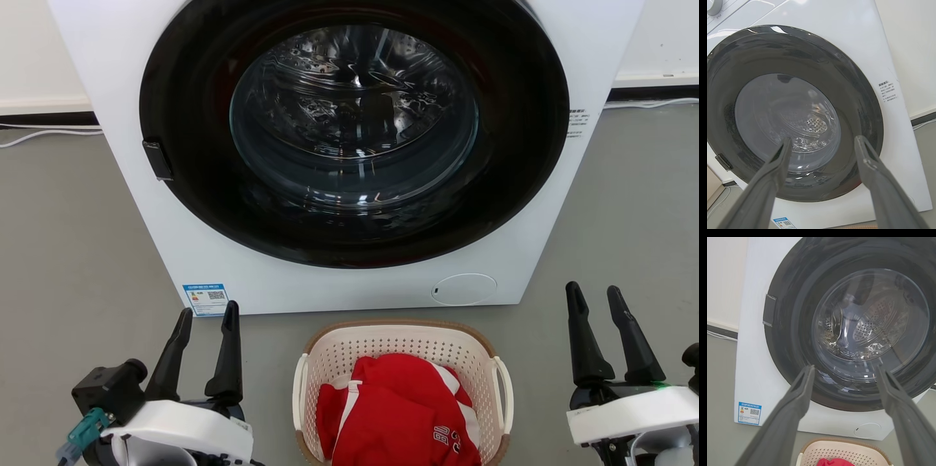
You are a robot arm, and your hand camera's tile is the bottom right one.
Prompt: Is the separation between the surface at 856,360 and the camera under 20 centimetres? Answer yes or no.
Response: No.

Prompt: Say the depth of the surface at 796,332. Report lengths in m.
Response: Estimated at 0.368 metres.

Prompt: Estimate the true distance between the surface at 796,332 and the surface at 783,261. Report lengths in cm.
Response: Around 14.5 centimetres, point to point.

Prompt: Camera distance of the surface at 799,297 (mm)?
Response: About 324 millimetres.

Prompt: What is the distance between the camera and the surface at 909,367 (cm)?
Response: It's roughly 42.1 centimetres from the lens.

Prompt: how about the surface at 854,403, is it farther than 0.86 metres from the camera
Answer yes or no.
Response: No.

